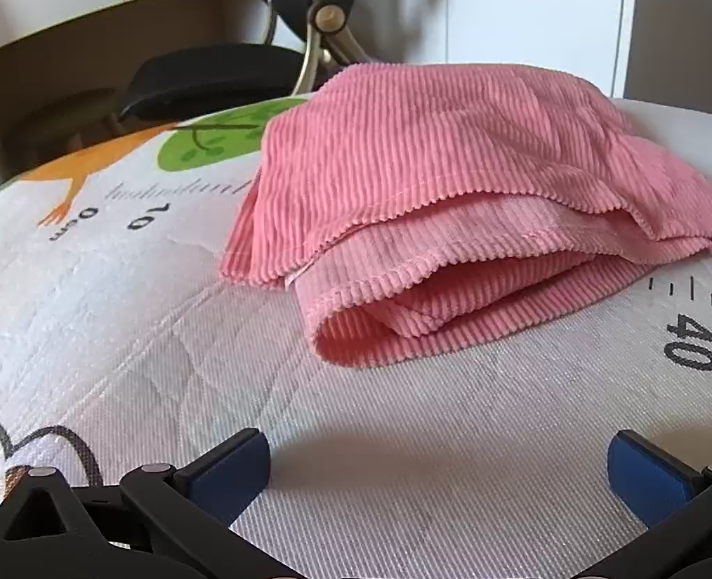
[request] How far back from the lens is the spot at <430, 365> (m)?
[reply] 0.182m
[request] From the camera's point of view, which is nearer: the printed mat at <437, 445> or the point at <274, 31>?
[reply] the printed mat
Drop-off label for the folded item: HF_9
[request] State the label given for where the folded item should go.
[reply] HF_9
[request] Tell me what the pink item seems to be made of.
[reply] It seems to be made of a ribbed fabric like corduroy.
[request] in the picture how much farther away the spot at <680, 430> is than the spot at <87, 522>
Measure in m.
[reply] 0.074m
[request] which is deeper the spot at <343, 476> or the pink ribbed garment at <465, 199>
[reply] the pink ribbed garment at <465, 199>
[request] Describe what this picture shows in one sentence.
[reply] A folded pink ribbed garment lies on a white quilted surface printed with colourful shapes and ruler markings, with a gripper's two jaws visible at the bottom.
